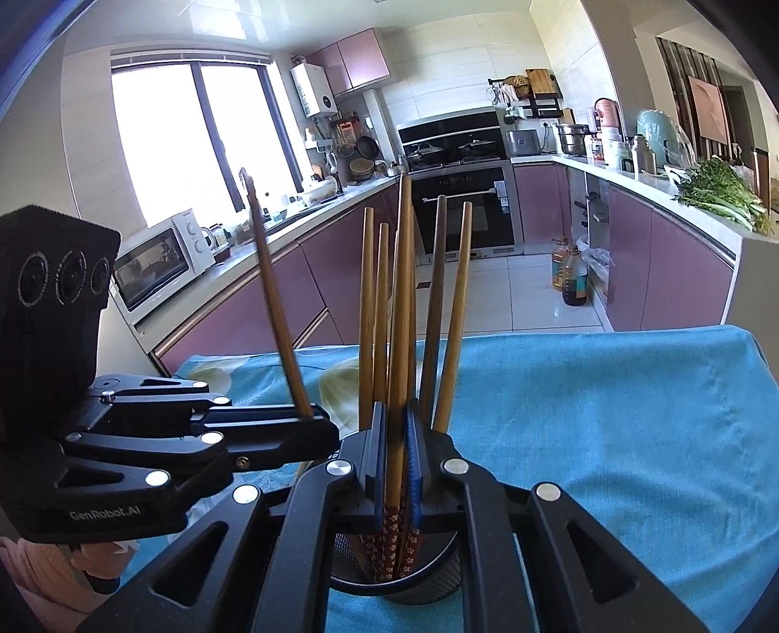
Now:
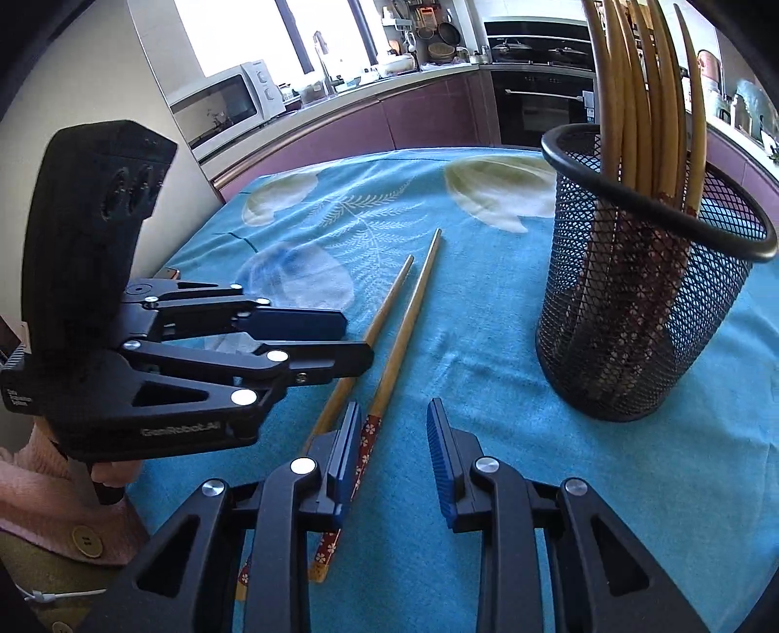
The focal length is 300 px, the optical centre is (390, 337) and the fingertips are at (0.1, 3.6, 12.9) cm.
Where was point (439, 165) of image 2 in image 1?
[316, 375]
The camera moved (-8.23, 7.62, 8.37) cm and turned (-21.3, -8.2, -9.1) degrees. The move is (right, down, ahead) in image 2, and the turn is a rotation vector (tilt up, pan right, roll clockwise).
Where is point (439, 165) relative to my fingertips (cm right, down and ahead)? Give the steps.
Same point in image 1: (316, 375)
Lens distortion: too large to triangulate
Estimated depth ≈ 26.1 cm
Right of the camera ≈ 4.9 cm
Down from the camera ≈ -17.2 cm
From the fingertips = (right, down, depth) - fingertips = (4.9, -17.2, 26.1) - (0.1, 3.6, 12.9) = (4.8, -20.8, 13.2) cm
Between the fingers? no
